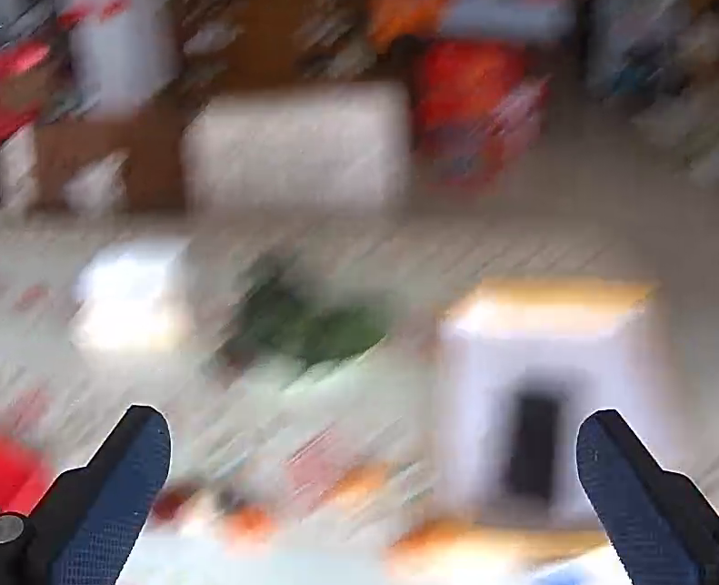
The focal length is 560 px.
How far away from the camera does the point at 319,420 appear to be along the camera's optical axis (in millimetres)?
574

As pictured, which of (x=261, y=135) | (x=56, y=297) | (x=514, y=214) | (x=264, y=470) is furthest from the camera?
(x=514, y=214)

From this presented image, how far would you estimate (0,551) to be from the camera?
70mm

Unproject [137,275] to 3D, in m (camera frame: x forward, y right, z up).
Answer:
(0.665, -0.279, 0.019)

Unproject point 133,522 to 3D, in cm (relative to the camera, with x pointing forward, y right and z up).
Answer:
(10.0, -4.6, -4.7)

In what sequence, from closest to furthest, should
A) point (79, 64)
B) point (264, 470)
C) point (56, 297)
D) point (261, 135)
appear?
point (264, 470) < point (56, 297) < point (261, 135) < point (79, 64)

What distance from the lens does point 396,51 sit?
103.14 inches

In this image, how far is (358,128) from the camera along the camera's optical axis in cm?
106.4

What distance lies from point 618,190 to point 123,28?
2643 millimetres

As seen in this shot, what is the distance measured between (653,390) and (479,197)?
6.706 ft

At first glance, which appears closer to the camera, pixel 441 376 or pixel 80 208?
pixel 441 376

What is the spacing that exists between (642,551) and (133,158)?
3.937ft

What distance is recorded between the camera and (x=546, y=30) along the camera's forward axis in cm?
257.5

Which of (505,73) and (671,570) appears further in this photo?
(505,73)

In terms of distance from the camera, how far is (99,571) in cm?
8.5

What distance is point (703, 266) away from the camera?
2.01m

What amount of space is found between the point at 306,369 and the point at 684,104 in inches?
135.68

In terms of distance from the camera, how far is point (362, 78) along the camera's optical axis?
288.7 cm

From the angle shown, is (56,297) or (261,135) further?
(261,135)

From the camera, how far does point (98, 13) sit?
94.36 inches

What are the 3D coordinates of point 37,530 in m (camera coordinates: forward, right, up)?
(0.077, -0.055, -0.041)

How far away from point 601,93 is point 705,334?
255.9 centimetres

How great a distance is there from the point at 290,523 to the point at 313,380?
0.18 meters
